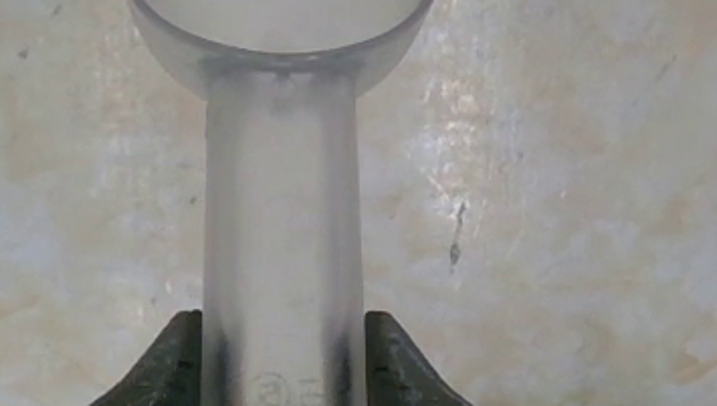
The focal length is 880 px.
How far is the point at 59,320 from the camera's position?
0.994 ft

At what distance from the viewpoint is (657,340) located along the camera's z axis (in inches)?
13.12

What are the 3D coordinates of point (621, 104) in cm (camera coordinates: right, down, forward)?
(8.9, -3.4, 30.2)

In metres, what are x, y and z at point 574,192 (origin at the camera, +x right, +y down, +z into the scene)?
(0.075, -0.003, 0.310)

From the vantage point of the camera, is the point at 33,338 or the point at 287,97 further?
the point at 33,338

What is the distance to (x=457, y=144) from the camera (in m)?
0.299

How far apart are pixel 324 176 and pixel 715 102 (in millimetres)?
217

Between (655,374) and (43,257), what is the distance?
23.0 cm

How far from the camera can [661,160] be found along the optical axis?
31.0cm

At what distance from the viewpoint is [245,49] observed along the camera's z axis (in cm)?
13.4

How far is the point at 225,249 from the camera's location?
128 mm

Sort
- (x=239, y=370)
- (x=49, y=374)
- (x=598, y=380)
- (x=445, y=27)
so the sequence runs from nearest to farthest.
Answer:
(x=239, y=370) → (x=445, y=27) → (x=49, y=374) → (x=598, y=380)

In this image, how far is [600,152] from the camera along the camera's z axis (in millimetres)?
307

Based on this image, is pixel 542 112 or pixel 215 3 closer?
pixel 215 3

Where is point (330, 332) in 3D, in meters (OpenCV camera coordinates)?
(-0.004, 0.019, 0.127)

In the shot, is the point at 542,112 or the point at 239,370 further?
the point at 542,112

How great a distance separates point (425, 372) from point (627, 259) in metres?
0.227

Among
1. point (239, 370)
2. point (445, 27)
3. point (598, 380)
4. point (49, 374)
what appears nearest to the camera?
point (239, 370)

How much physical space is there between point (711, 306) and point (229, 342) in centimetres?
25.5

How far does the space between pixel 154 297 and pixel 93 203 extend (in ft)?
0.132

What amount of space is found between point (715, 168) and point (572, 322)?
0.244 ft

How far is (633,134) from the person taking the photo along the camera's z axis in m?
0.306

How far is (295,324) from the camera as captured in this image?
12.6cm
